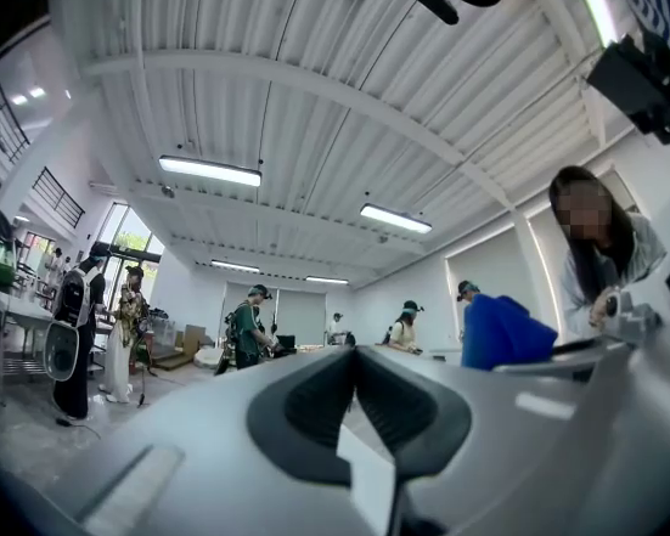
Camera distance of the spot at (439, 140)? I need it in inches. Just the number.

57.2

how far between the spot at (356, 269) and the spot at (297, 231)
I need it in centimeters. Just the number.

231.7

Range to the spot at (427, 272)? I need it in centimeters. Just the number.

393.5

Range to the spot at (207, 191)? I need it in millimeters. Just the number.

2339

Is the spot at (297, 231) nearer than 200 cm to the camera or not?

no

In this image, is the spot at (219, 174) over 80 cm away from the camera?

yes

